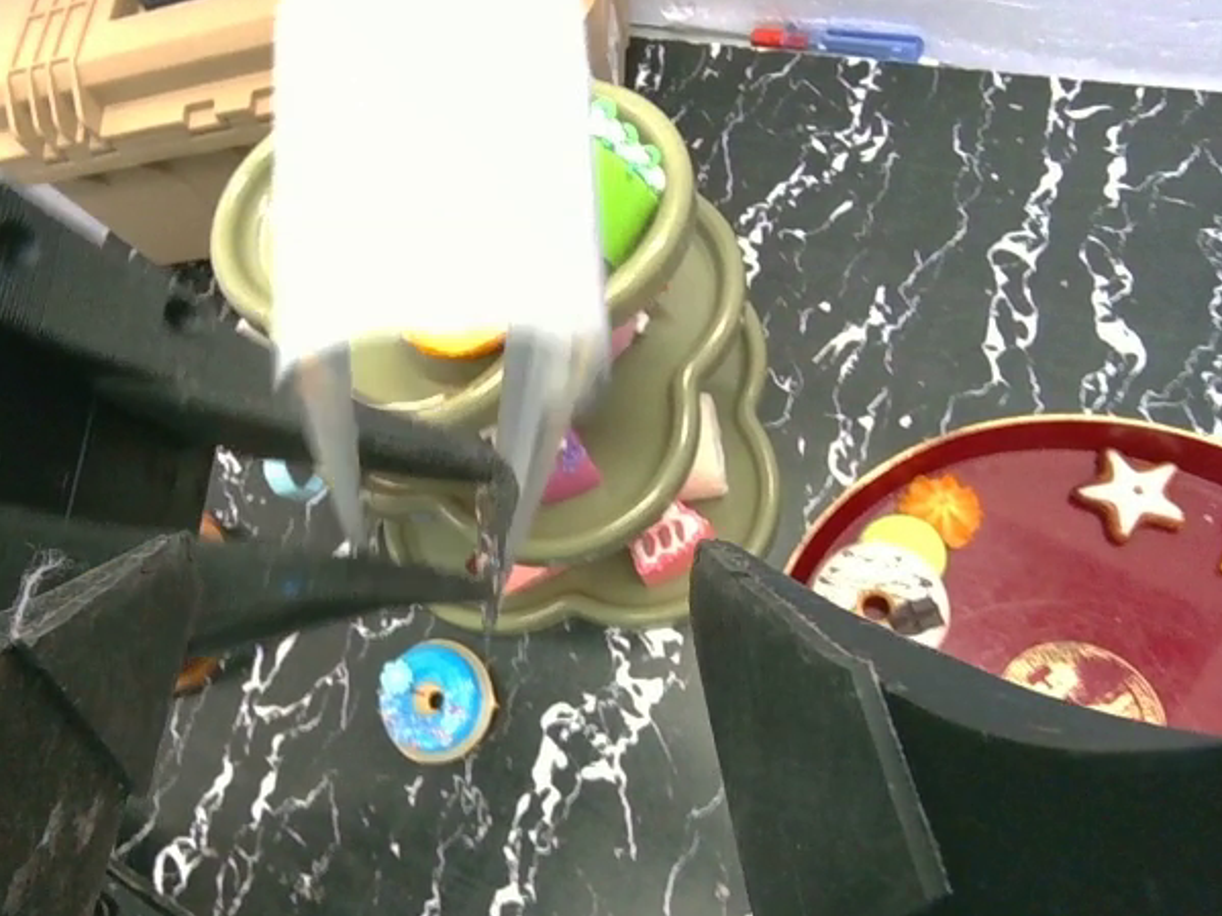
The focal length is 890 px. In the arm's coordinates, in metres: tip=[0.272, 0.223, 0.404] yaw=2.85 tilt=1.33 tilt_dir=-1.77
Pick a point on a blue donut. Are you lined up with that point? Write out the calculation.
Blue donut: at (435, 688)
Where the gripper would land if lowered vertically: (720, 771)
Gap right in the image ~ -0.157 m
Gap up in the image ~ 0.052 m
Image right, in the arm's axes = (cos(yaw), sin(yaw)) = (cos(2.85), sin(2.85)) = (-0.958, 0.287)
Image up, in the arm's axes = (-sin(yaw), cos(yaw)) = (-0.287, -0.958)
Move = gap right * image right + gap up * image up = -0.157 * (-0.958, 0.287) + 0.052 * (-0.287, -0.958) = (0.135, -0.095) m
Goal = tip + move = (0.272, 0.223) + (0.135, -0.095) = (0.407, 0.128) m
Length of the move = sqrt(0.135**2 + (-0.095)**2) = 0.165 m
Lined up (within 0.02 m)? 0.165 >= 0.02, so no
